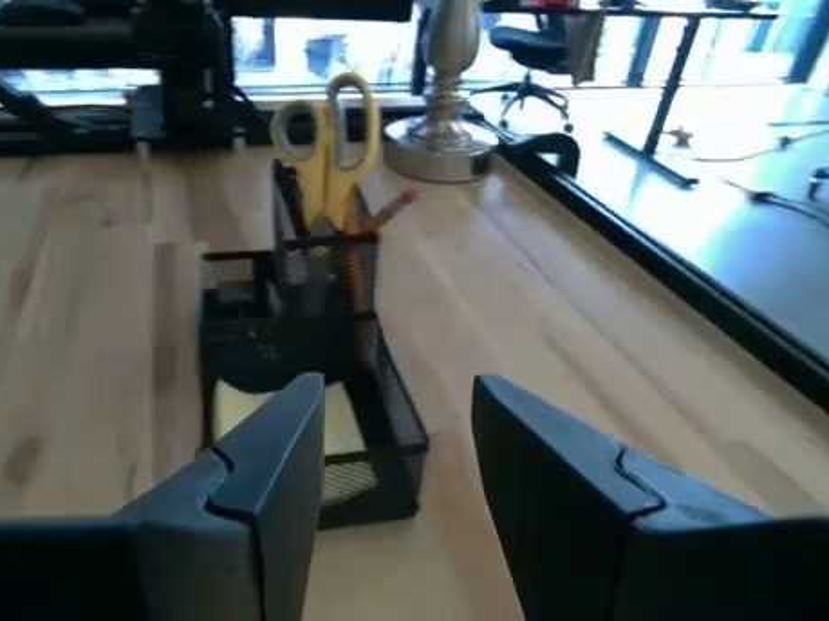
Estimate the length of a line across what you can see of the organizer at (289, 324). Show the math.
Physical span ≈ 10.5 cm
Opposite edges: (201, 375), (380, 330)
Span in pixels = √((380 − 201)² + (375 − 330)²) = 185 px
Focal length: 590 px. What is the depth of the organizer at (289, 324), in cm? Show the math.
Distance from the camera = focal length × physical span / span in pixels = 590 × 10.5 / 185 = 33.5 cm
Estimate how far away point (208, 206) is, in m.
0.557
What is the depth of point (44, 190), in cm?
56.8
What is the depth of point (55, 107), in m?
0.714
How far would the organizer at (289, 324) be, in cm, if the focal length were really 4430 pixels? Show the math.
Distance from the camera = focal length × physical span / span in pixels = 4430 × 10.5 / 185 = 251.4 cm
